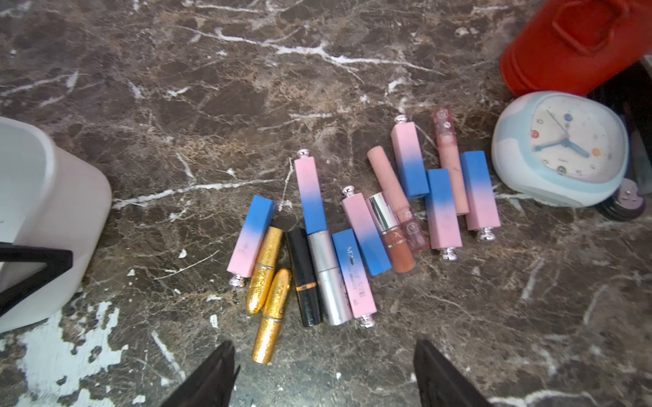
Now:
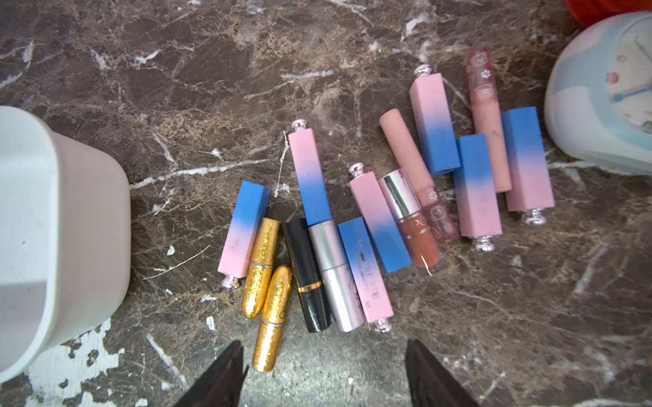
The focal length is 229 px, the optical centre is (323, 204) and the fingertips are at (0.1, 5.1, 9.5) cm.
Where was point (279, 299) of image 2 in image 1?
[279, 296]
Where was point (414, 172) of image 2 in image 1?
[394, 195]
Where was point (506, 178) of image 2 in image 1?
[464, 203]
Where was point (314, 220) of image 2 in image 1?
[313, 229]
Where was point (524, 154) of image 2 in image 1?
[477, 185]
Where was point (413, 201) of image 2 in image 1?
[393, 218]
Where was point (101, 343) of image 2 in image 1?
[105, 339]
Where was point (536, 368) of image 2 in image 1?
[494, 363]
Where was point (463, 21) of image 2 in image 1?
[431, 85]
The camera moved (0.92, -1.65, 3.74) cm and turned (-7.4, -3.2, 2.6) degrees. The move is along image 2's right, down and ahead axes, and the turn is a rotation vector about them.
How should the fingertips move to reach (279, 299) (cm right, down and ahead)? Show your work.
In image 1: (279, 296)
Lens distortion: small
Corrected for the turn = (279, 296) rotated by (7.4, 3.2, -2.6) degrees = (297, 264)
Disparity in y = 264 − 299 = -35 px
Pixels from centre = 264 − 204 = 60 px
Depth = (focal length × move down − pixels from centre × move ahead) ÷ disparity = (229 × (-1.65) − 60 × 3.74) ÷ (-35) = (-377.85 − 224.4) ÷ (-35) = -602.25 ÷ (-35) = 17.2 cm
Right of the camera ≈ -3.3 cm
Down from the camera ≈ 6.7 cm
From the fingertips = (right, down, depth) − fingertips = (-3.3, 6.7, 17.2) − (0.1, 5.1, 9.5) = (-3.4, 1.6, 7.7) cm
Between the fingers? no
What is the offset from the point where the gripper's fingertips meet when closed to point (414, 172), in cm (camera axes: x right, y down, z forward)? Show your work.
In image 1: (394, 195)
Lens distortion: small, but non-square pixels can throw off triangulation
Depth by eye ≈ 17.4 cm
Right of the camera ≈ 6.9 cm
Down from the camera ≈ -2.2 cm
From the fingertips = (right, down, depth) − fingertips = (6.9, -2.2, 17.4) − (0.1, 5.1, 9.5) = (6.8, -7.3, 7.9) cm
Between the fingers? no
